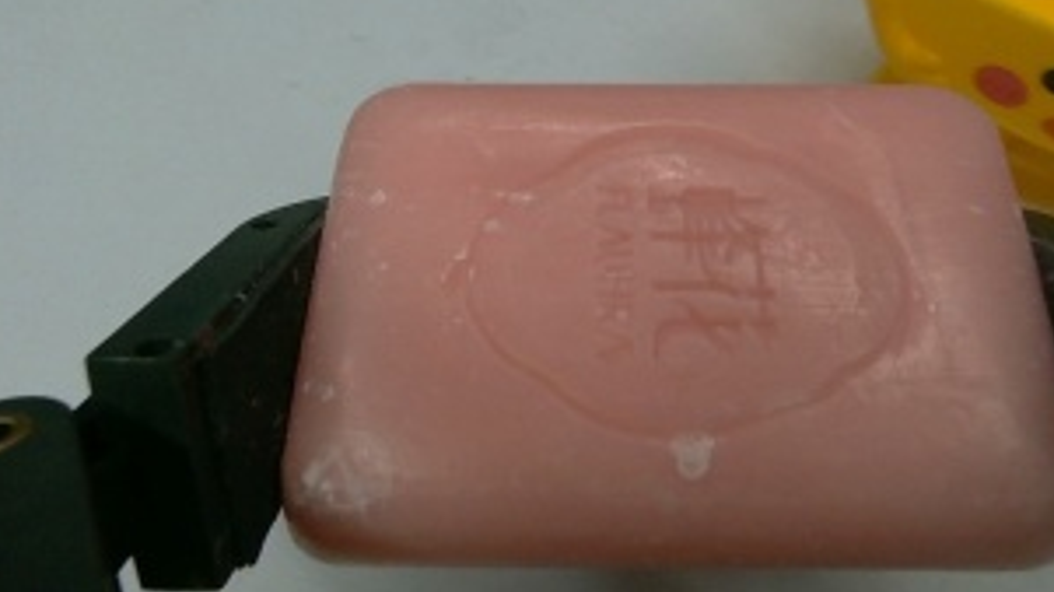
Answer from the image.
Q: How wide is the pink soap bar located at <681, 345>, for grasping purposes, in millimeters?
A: around 49 mm
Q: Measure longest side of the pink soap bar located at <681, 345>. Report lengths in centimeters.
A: around 7.4 cm
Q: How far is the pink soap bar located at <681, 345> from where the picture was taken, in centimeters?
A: around 7.3 cm
